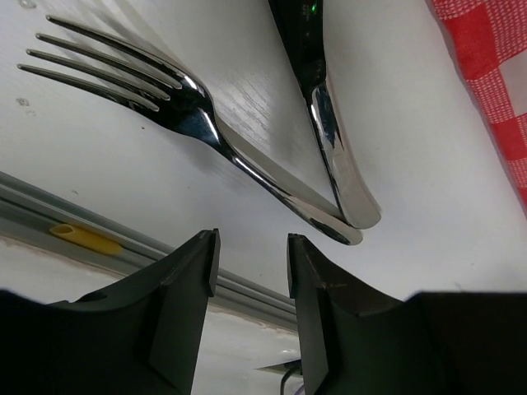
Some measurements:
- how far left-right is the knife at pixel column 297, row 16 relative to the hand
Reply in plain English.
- It's 17 mm to the right.
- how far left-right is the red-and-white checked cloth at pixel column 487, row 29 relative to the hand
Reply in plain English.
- It's 77 mm to the right.
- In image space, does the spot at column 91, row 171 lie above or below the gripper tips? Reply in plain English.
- In the frame, the spot at column 91, row 171 is above the gripper tips.
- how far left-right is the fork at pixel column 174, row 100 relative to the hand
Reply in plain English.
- It's 28 mm to the left.
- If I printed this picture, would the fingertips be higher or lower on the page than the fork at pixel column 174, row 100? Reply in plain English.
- The fingertips are lower in the picture.
